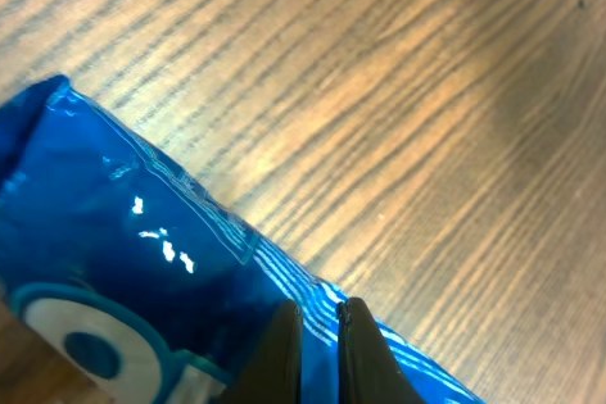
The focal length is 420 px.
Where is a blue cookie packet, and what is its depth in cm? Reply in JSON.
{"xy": [131, 271], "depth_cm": 7.9}
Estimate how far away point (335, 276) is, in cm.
13.9
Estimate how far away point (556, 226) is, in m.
0.180
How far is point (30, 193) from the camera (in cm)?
7.5
